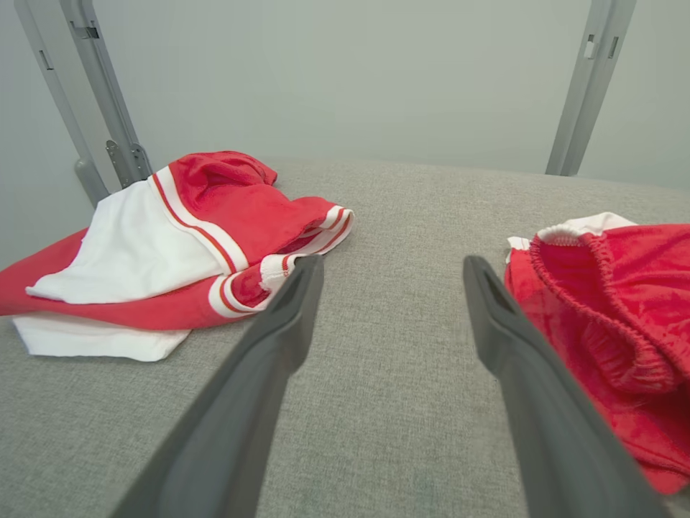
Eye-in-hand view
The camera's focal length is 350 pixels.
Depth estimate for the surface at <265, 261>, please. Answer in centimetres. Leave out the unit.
22.2
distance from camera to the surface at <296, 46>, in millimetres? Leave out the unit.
630
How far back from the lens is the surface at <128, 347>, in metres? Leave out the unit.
0.208
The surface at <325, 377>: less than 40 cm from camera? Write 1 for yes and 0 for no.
1
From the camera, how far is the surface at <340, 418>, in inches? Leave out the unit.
6.8
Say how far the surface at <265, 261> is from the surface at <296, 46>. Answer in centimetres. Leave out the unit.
56.4
